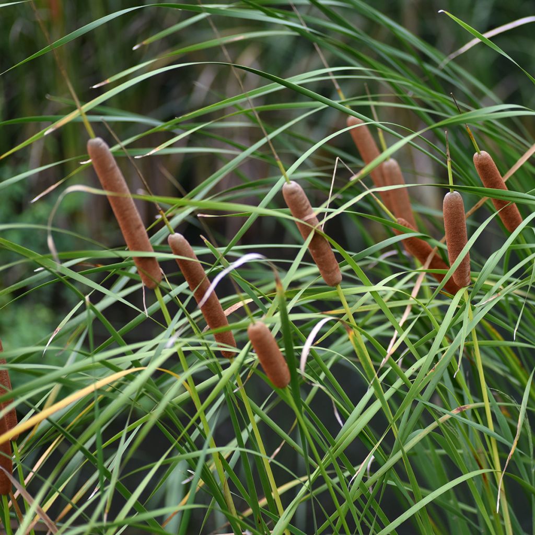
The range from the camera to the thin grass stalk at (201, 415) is 861 millimetres.
